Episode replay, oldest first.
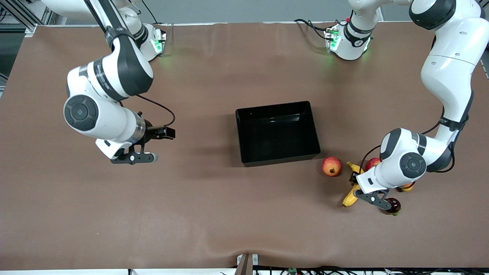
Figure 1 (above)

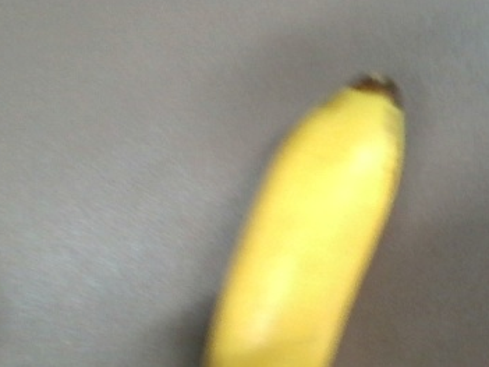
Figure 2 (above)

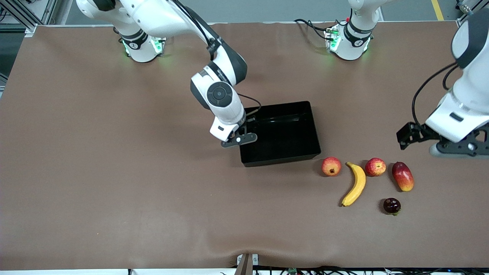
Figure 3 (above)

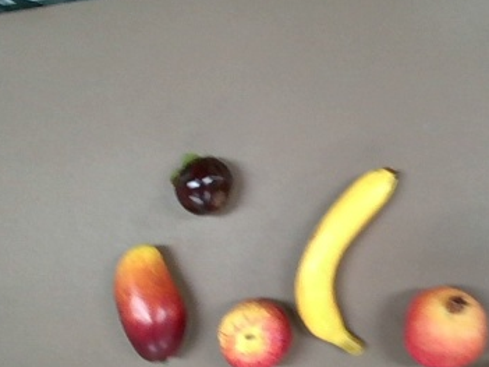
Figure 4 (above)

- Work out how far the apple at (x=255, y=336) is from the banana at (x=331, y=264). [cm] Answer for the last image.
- About 10.2 centimetres
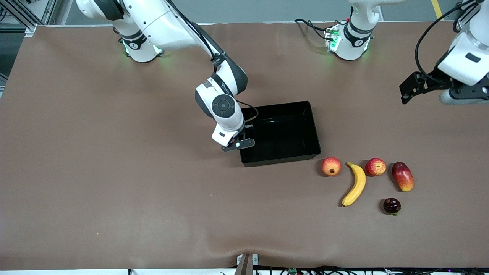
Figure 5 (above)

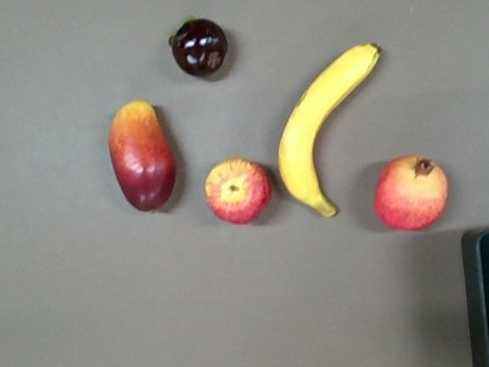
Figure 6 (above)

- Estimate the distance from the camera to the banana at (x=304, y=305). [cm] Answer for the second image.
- About 14.1 centimetres
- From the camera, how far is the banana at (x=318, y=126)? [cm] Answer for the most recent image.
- About 59.2 centimetres
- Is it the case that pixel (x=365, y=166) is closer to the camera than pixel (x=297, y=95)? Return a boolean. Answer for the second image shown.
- True
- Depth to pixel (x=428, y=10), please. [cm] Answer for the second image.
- About 17.1 centimetres
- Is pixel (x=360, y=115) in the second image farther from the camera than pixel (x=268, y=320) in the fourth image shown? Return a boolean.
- False
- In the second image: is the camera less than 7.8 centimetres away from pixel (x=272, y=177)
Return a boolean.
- False
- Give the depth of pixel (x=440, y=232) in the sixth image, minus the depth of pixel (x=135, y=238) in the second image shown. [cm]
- 41.3 centimetres
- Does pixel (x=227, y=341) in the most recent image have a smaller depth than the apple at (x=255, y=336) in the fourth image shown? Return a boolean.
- False
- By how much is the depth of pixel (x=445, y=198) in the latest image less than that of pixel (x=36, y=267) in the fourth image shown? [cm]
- 8.6 centimetres
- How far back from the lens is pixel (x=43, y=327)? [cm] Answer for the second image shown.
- About 18.7 centimetres
